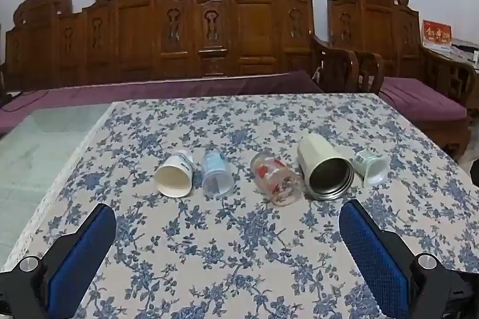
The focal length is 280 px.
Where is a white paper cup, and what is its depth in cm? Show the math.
Pixel: (176, 175)
Edge pixels: (172, 197), (175, 153)
Span in pixels = √((175 − 172)² + (197 − 153)²) = 44 px
Physical span ≈ 8.3 cm
Depth = focal length × physical span / span in pixels = 280 × 8.3 / 44 = 52.8 cm
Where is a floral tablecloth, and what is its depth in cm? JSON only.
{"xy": [229, 271], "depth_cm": 35.8}
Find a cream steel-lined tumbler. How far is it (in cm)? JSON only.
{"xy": [325, 167], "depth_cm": 49.3}
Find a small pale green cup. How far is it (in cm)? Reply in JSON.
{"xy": [372, 167], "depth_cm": 49.5}
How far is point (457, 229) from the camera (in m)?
0.362
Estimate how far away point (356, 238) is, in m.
0.095
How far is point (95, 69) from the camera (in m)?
1.551
